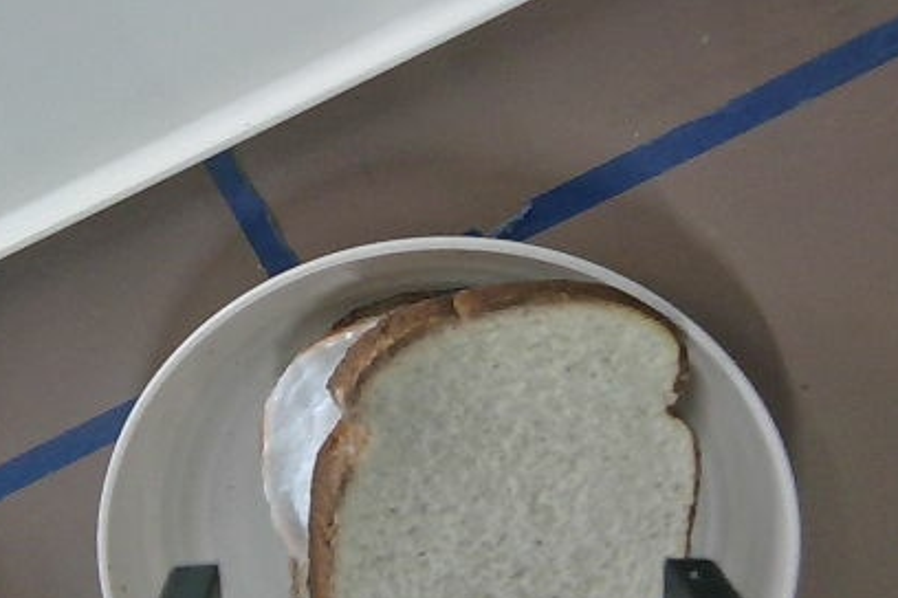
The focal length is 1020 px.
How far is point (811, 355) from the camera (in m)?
0.295
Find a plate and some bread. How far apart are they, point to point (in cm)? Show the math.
Plate: pixel (179, 504), depth ~ 30.7 cm
Bread: pixel (502, 495), depth ~ 26.7 cm
Gap in the image plane ~ 9.2 cm
Depth gap = 30.7 - 26.7 = 4.0 cm
Total distance = sqrt(gap in the image plane**2 + depth gap**2) = sqrt(9.2**2 + 4.0**2) = 10.0 cm
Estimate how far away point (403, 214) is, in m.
0.288
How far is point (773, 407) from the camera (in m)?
0.300
